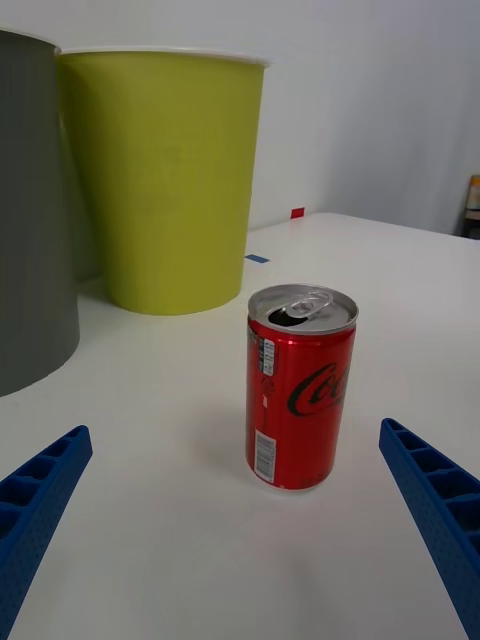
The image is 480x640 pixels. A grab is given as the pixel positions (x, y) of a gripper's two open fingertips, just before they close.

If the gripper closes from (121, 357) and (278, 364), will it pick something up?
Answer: No

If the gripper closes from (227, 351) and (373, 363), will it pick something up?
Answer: Yes

